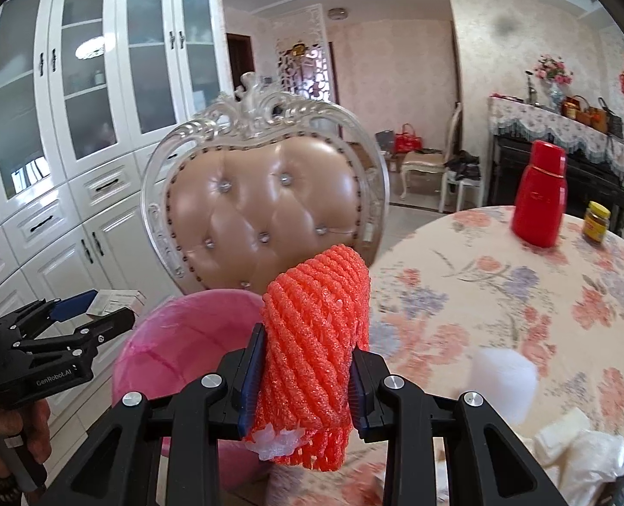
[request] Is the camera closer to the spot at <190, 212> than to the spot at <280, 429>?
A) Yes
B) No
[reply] B) No
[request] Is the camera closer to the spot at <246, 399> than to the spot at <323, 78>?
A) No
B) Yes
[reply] B) Yes
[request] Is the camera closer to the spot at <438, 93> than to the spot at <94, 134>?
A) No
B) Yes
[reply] A) No
